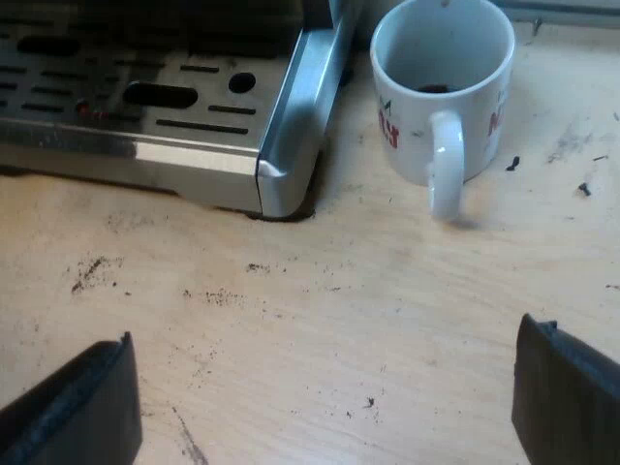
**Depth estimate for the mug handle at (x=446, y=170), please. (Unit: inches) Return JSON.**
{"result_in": 13.1}

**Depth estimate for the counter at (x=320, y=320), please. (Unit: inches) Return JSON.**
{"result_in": 15.1}

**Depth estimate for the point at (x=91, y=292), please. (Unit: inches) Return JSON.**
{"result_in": 16.6}

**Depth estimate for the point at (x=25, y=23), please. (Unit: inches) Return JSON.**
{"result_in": 18.9}

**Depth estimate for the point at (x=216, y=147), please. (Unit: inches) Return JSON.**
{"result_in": 15.3}

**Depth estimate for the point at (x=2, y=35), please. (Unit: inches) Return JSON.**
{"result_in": 19.0}

